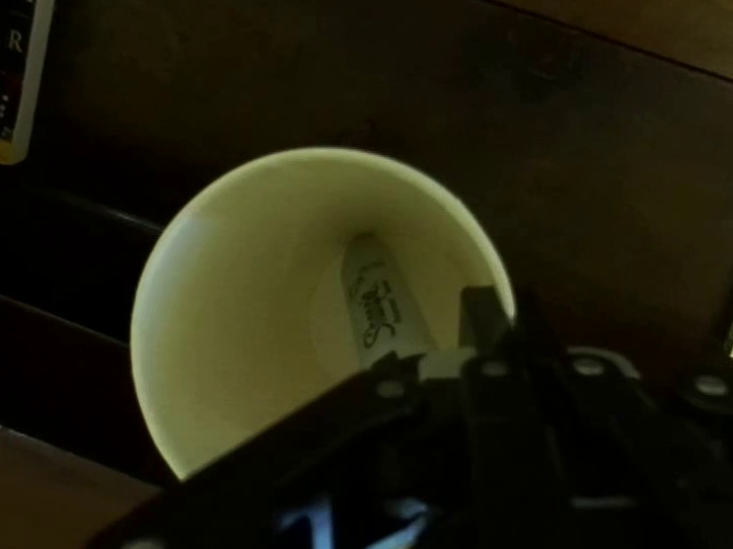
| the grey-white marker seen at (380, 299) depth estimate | 19.7cm |
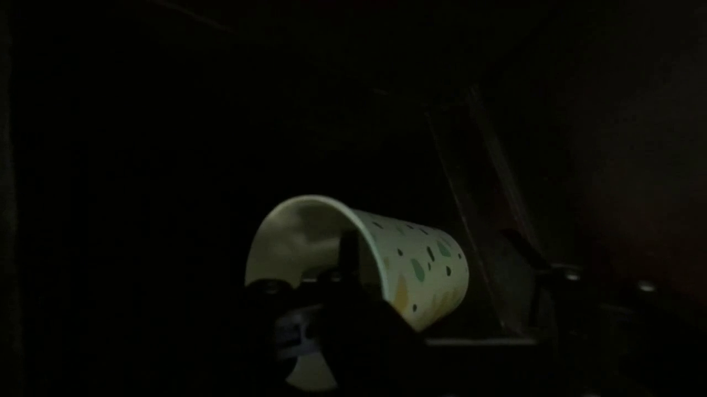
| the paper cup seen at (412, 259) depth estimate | 17.3cm |
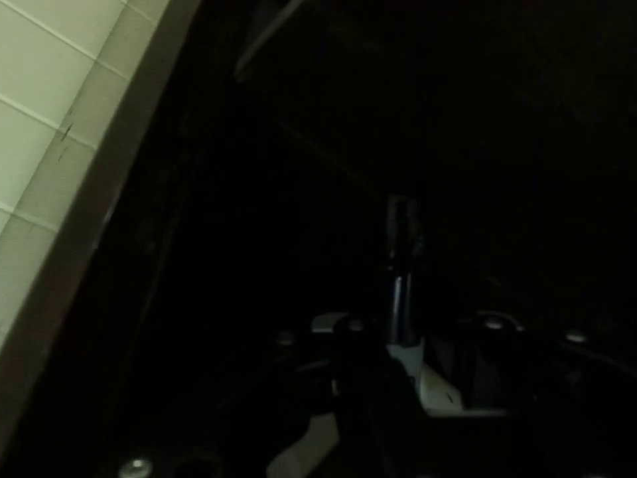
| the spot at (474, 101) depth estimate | 17.6cm |
